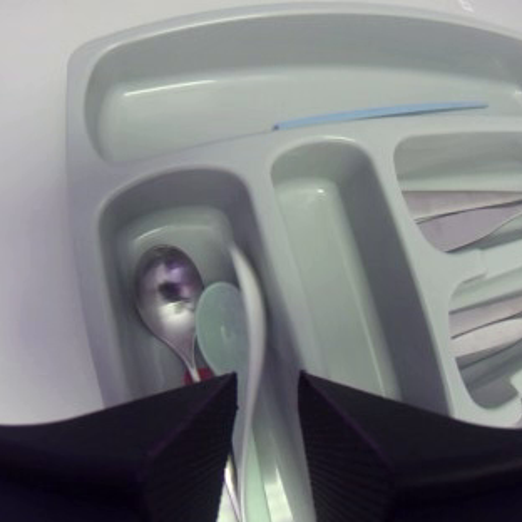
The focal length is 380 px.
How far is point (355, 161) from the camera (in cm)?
14.8
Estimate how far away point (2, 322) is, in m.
0.140
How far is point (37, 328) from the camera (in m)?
0.144
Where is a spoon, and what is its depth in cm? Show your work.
Location: (166, 273)
Opposite edges: (139, 314), (194, 314)
Apparent span = 194 - 139 = 55 px
Actual span: about 2.2 cm
Depth = focal length * actual span / apparent span = 380 * 2.2 / 55 = 15.2 cm
